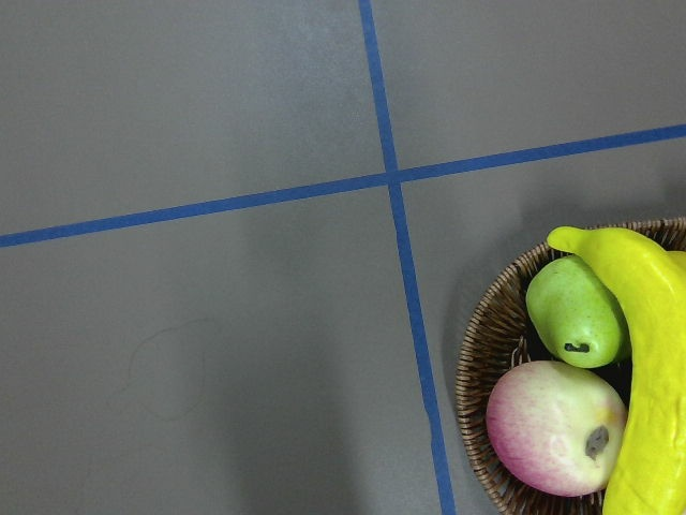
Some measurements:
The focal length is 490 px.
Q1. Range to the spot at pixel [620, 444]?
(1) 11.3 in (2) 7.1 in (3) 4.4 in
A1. (1)

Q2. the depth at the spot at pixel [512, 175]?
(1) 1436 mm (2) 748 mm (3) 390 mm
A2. (3)

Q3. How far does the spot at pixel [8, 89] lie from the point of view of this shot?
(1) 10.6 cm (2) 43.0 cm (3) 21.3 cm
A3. (2)

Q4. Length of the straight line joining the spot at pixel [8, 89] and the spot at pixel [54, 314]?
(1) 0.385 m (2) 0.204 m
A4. (2)

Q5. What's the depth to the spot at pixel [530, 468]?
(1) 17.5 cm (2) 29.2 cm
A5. (2)

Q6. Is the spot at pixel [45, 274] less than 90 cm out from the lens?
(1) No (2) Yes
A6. (2)

